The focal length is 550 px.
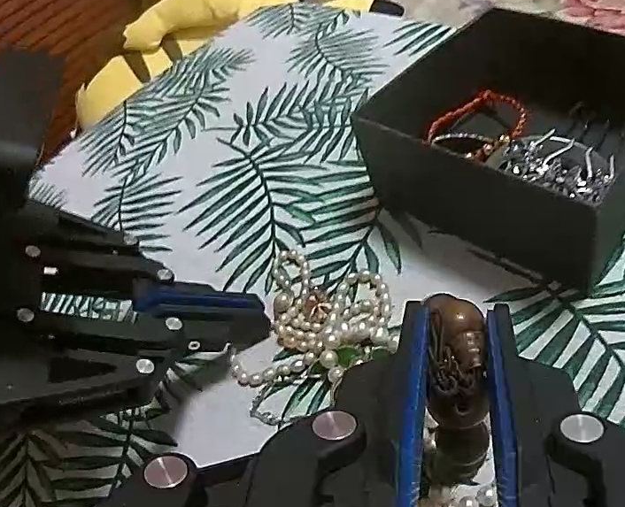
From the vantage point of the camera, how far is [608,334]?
200 mm

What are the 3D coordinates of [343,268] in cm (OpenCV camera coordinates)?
(1.5, 0.7, 27.1)

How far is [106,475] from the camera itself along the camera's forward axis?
235 millimetres

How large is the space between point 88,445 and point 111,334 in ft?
0.288

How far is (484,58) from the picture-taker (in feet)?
0.993

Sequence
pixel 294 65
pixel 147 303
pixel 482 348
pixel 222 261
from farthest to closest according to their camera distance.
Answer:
pixel 294 65, pixel 222 261, pixel 147 303, pixel 482 348

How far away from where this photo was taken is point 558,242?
20.3cm

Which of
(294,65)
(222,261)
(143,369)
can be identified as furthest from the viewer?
(294,65)

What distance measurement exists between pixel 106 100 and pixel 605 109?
667 millimetres

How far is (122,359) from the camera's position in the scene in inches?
7.69

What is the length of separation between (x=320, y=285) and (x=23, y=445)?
19.3 centimetres

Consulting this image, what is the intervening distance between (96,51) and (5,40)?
201mm

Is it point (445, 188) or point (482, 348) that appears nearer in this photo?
point (482, 348)

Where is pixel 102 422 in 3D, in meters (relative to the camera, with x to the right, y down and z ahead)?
(-0.111, 0.086, 0.255)

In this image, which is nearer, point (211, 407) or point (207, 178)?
point (211, 407)

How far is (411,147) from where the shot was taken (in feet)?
0.762

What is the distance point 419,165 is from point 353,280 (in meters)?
0.063

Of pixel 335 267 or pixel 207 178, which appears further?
pixel 207 178

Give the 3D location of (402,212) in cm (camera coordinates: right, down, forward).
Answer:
(4.7, -2.1, 28.3)

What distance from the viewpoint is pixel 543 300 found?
0.727ft

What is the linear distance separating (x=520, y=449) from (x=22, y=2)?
105.1 cm

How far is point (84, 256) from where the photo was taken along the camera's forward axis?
0.770ft

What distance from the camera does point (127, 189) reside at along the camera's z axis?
1.243 ft
